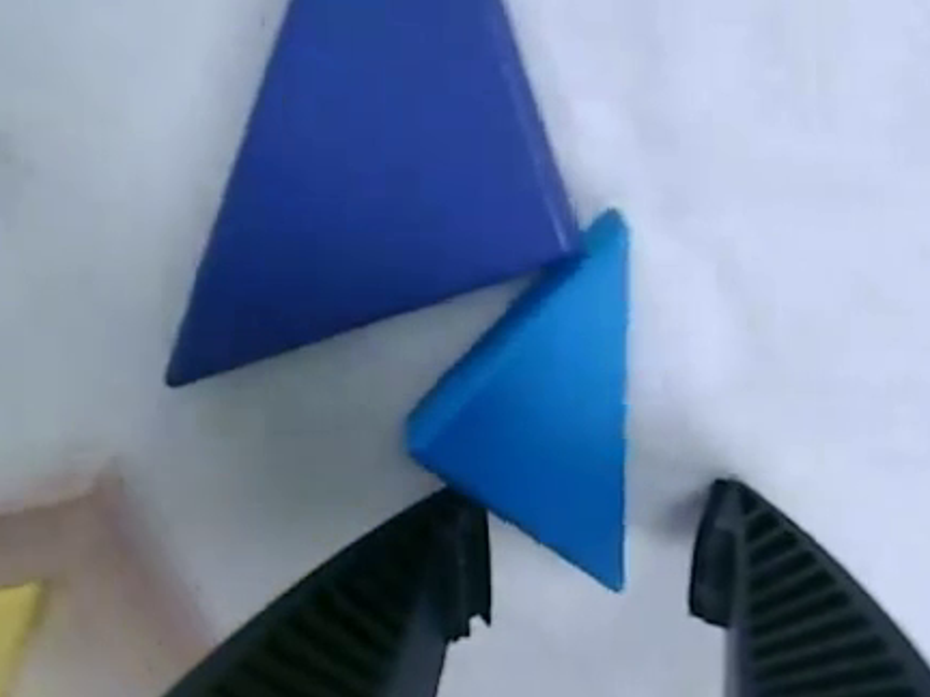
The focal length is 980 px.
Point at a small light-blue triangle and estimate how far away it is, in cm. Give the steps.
Position in the image: (545, 407)
Edge pixels: (421, 397), (627, 401)
Apparent span = sqrt((627 - 421)**2 + (401 - 397)**2) = 206 px
Real span ~ 2.5 cm
Depth = focal length * real span / apparent span = 980 * 2.5 / 206 = 11.9 cm
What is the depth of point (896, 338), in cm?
11.1
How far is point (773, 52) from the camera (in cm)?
10.0
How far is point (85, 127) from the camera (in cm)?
10.7
